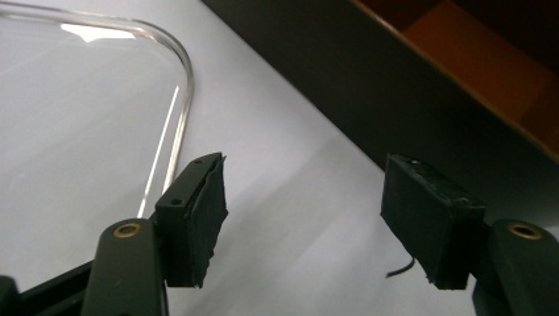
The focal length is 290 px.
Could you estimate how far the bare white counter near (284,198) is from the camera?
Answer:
13.0 centimetres
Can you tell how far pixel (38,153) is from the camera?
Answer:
12.8 centimetres
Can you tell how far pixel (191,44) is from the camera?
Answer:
15.9 centimetres
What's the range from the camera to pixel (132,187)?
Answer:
12.6 centimetres
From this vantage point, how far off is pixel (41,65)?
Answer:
14.6 centimetres
